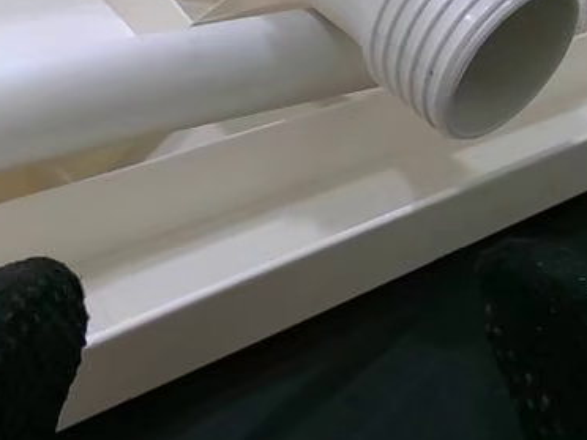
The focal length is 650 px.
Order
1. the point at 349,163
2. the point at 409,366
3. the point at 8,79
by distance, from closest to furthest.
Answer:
the point at 8,79, the point at 409,366, the point at 349,163

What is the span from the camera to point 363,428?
0.170 meters

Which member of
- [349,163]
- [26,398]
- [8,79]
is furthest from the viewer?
[349,163]

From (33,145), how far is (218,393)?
8.1 centimetres

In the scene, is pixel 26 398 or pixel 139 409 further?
pixel 139 409

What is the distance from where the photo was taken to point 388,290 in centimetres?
20.7

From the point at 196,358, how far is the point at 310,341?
35 millimetres

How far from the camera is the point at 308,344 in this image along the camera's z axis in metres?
0.188

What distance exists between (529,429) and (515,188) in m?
0.141

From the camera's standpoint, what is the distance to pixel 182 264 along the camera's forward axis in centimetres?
20.0

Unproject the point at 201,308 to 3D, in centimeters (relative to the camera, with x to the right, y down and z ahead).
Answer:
(-2.3, 2.2, 15.8)

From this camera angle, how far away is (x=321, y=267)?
179 mm

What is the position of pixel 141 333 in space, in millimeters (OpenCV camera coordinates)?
(-36, 27, 150)

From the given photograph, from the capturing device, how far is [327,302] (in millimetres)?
194

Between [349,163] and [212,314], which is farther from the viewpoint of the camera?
[349,163]

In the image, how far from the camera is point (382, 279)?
0.676 feet

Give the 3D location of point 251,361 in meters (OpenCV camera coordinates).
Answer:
(-0.012, 0.040, 0.182)

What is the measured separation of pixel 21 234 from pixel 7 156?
2.4 cm

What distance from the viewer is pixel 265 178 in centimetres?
22.0

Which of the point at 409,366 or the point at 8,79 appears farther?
the point at 409,366

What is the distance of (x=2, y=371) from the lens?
0.226 feet
